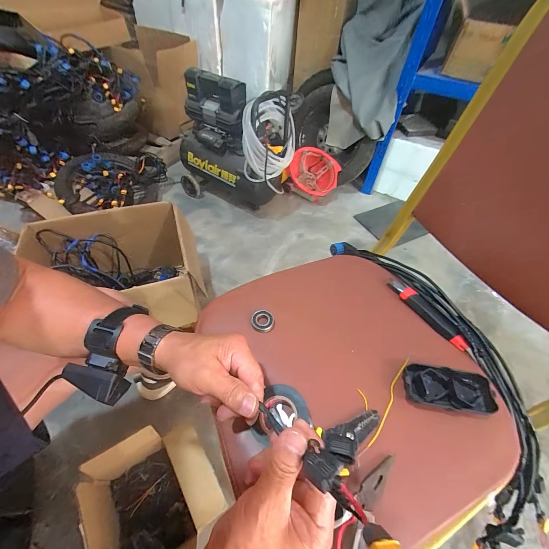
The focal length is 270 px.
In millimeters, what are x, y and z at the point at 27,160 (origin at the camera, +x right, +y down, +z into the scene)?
(-951, -438, 1040)

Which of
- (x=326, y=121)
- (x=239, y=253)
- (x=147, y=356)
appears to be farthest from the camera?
(x=326, y=121)

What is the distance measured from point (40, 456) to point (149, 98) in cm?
140.6

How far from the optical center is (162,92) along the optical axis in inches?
52.23

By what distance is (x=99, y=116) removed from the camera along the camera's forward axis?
1187mm

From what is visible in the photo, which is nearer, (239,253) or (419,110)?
(239,253)

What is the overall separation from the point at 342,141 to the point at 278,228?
1.713 ft

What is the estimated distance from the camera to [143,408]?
0.74 m

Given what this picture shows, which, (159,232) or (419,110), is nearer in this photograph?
(159,232)

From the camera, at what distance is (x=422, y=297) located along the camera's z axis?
45.4 centimetres

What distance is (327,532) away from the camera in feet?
0.66

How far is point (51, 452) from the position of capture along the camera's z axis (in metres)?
0.66

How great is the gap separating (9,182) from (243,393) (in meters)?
1.36

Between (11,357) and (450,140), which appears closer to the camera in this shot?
(11,357)

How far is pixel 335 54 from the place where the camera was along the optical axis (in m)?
1.23

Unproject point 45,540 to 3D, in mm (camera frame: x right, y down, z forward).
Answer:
(-479, 556, 564)

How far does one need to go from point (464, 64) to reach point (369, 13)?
0.51 metres

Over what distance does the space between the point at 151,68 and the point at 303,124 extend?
2.577ft

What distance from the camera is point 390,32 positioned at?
1.11 m

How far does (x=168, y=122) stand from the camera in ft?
4.54

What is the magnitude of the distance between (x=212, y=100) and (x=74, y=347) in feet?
3.35

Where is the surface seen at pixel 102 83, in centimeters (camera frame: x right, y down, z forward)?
(-73.8, -82.1, 116.0)

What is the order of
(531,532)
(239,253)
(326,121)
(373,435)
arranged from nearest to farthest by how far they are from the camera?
(373,435), (531,532), (239,253), (326,121)
